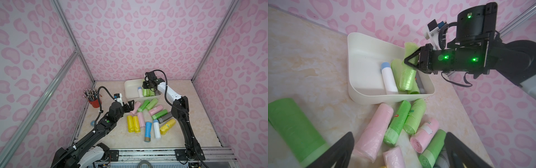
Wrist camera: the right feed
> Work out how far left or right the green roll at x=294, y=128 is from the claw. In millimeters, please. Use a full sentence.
The lateral offset of the green roll at x=294, y=128 from the gripper fingertips is 196 millimeters left.
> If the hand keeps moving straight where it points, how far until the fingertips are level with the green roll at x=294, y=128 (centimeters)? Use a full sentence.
Along where the gripper points, the separation between its tips and the green roll at x=294, y=128 is 5.9 centimeters.
